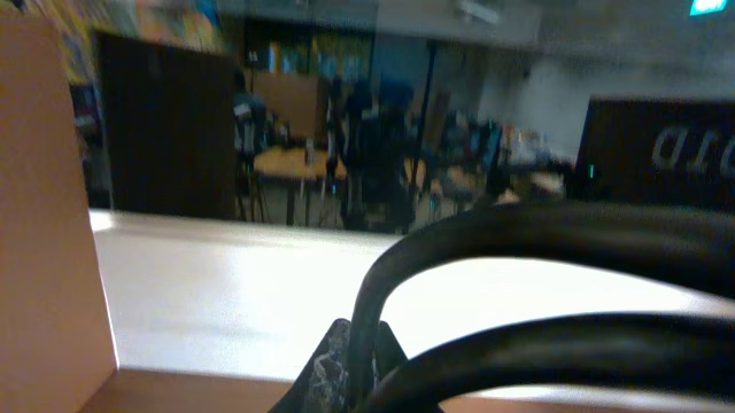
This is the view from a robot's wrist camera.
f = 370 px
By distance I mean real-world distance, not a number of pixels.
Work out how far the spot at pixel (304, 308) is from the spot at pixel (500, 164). 295.6cm
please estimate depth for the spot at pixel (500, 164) Looks like 341.3cm.
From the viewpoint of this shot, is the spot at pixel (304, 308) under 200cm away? Yes.
